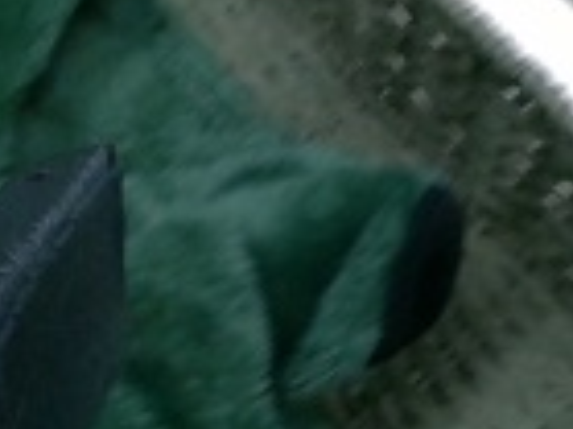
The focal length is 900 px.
> Compute the depth of pixel (488,208) in camera coordinates. A rough figure will do.
About 23 cm.
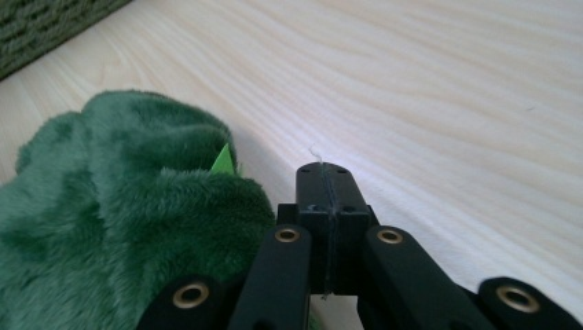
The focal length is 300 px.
> Compute the depth of pixel (535,268) in camera coordinates. A rough figure will do.
About 12 cm.
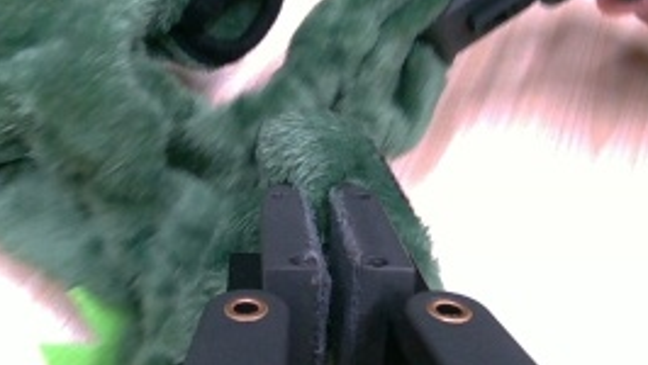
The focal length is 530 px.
> Compute the depth of pixel (37,139) in camera coordinates. A rough figure will do.
About 15 cm.
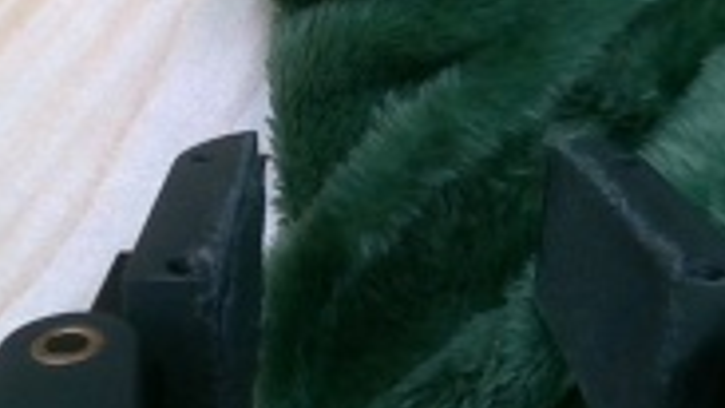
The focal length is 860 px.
> Compute the depth of pixel (449,374) in camera coordinates. A rough figure will do.
About 11 cm.
